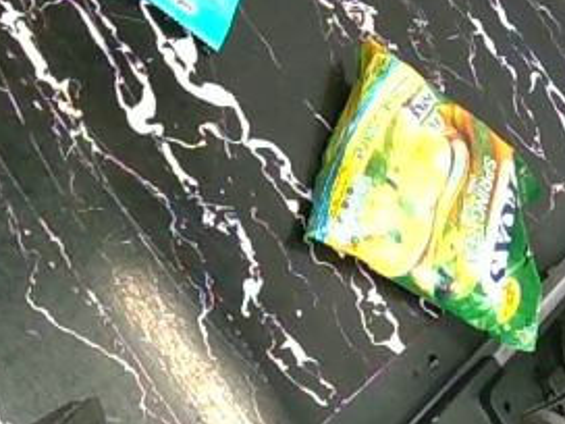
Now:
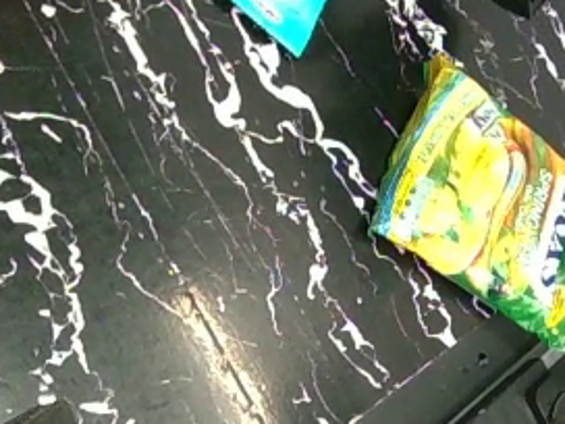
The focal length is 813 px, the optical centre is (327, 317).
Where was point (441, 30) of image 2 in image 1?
[371, 10]
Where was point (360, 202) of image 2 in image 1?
[294, 206]
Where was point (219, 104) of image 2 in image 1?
[131, 109]
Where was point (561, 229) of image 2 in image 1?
[508, 219]
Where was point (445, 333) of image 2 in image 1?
[393, 340]
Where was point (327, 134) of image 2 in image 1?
[253, 133]
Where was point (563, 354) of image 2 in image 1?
[516, 350]
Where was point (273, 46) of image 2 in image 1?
[188, 40]
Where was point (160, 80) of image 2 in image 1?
[63, 86]
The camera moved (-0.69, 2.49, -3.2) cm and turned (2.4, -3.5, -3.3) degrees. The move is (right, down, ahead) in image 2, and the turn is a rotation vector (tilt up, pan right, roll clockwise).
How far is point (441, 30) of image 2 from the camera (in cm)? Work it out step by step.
Same point in image 1: (371, 10)
Lens distortion: small
Corrected for the turn = (371, 10) rotated by (-2.4, 3.5, 3.3) degrees = (437, 51)
Parallax in y = 51 - 30 = 21 px
Pixels from centre = 51 - 317 = -266 px
Depth = (focal length * move down - pixels from centre * move ahead) / parallax = (813 * 2.49 - (-266) * (-3.2)) / 21 = (2024.37 - 851.2) / 21 = 1173.17 / 21 = 55.9 cm
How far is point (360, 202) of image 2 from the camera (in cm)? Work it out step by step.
Same point in image 1: (294, 206)
Lens distortion: small
Corrected for the turn = (294, 206) rotated by (-2.4, 3.5, 3.3) degrees = (349, 240)
Parallax in y = 240 - 202 = 38 px
Pixels from centre = 240 - 317 = -77 px
Depth = (focal length * move down - pixels from centre * move ahead) / parallax = (813 * 2.49 - (-77) * (-3.2)) / 38 = (2024.37 - 246.4) / 38 = 1777.97 / 38 = 46.8 cm
